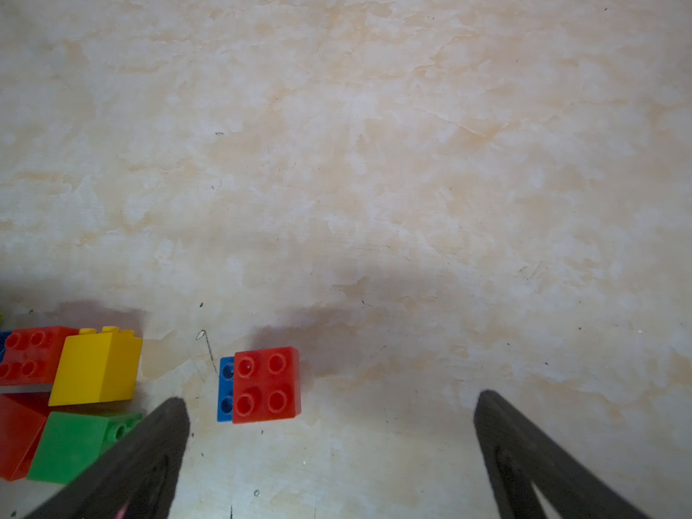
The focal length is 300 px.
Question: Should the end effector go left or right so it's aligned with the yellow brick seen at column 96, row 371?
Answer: left

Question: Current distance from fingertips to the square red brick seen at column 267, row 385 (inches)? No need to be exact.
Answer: 3 in

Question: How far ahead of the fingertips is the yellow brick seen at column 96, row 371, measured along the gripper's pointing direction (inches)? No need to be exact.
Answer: 3 in

